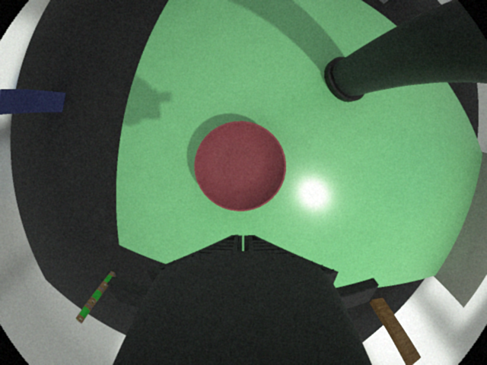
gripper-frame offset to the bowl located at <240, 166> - Left by 0.6 centimetres, up by 0.8 centimetres and forward by 20.4 centimetres
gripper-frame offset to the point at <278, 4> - Right by 6.9 centimetres, up by 34.6 centimetres and forward by 21.1 centimetres
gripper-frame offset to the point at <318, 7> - Right by 15.7 centimetres, up by 35.8 centimetres and forward by 21.2 centimetres
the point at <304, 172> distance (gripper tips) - 23.7 centimetres
